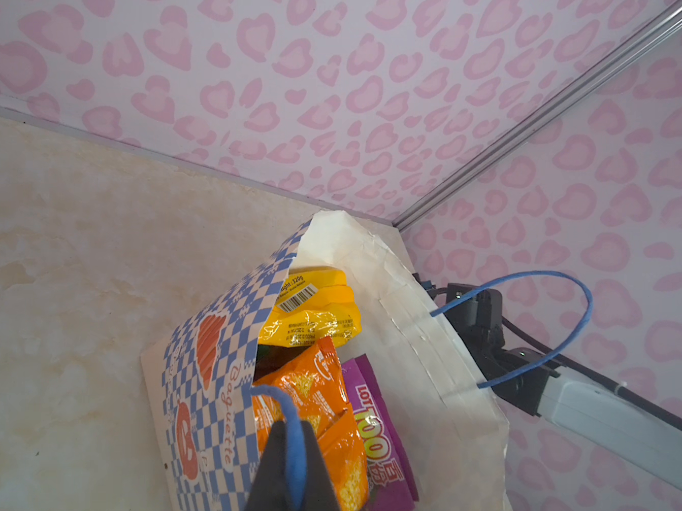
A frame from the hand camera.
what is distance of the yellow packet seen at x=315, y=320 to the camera 12.9 inches.
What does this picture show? A paper bag with colourful snack-style packets inside stands on a marbled beige surface, in front of pink heart-patterned walls.
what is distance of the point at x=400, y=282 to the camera 14.5 inches.
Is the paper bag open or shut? Open at the top
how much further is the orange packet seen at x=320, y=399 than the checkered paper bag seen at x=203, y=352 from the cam 1.9 inches.
